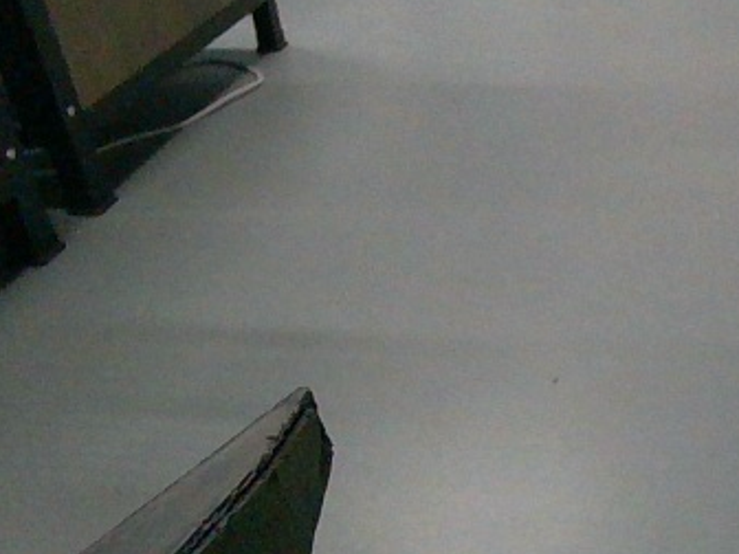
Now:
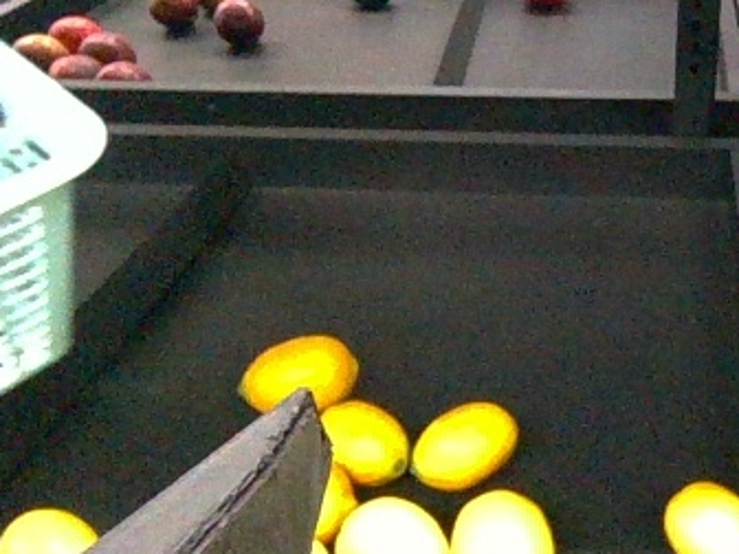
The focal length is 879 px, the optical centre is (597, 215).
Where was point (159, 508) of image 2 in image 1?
on the gripper
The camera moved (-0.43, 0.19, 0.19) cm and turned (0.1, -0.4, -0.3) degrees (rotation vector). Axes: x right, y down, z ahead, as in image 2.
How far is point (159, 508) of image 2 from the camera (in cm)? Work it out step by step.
Same point in image 1: it moves with the camera, so can't triangulate
Estimated depth ≈ 7.6 cm
